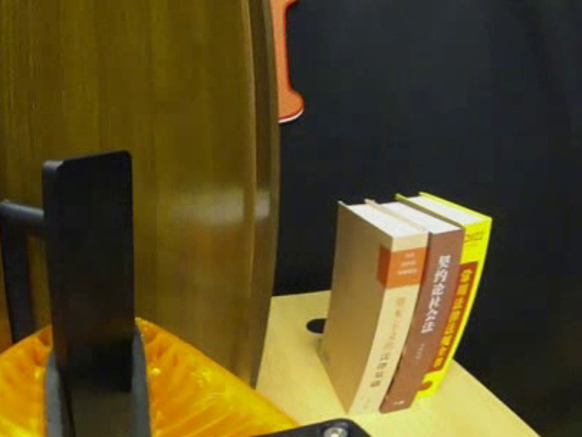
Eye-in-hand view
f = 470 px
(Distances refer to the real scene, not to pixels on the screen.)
Euclidean point [250, 401]–point [61, 143] ... 5.2 in
measured depth of point [250, 401] ... 4.4 in
camera-nearest of point [213, 268] and point [157, 347] ... point [157, 347]
more distant of point [98, 220] / point [61, 143] ... point [61, 143]
